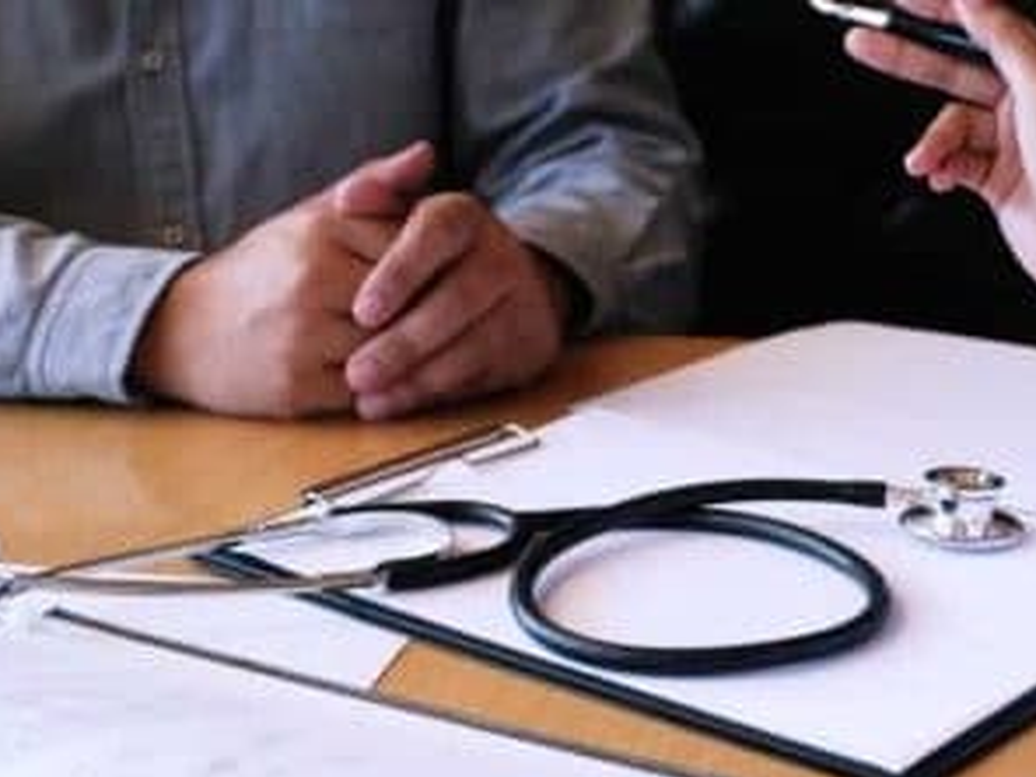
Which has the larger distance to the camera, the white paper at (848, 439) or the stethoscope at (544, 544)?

The white paper.

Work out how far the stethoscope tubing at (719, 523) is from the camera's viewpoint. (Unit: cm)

Approx. 105.3 cm.

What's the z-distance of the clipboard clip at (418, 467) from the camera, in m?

Approx. 1.157 m.

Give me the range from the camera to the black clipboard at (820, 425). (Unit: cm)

Approx. 121.2 cm.

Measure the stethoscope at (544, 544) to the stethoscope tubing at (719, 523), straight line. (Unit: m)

Approx. 0.065 m.

